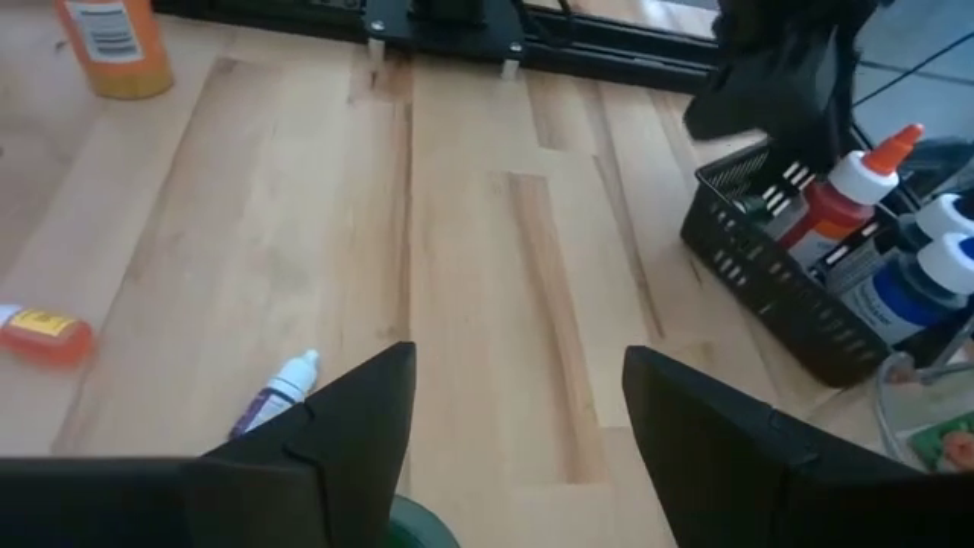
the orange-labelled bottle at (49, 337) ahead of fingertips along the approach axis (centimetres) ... 8
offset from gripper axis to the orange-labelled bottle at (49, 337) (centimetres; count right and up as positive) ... [-19, -4]
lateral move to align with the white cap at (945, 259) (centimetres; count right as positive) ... 20
